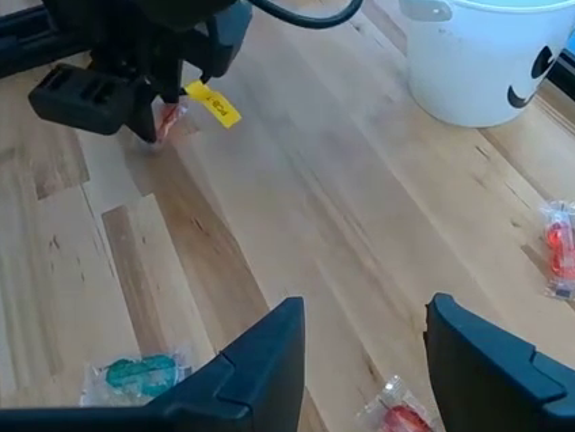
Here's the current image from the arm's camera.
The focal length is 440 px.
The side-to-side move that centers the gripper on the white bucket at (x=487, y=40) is 96 millimetres to the right.
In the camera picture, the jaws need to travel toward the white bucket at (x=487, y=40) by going up.
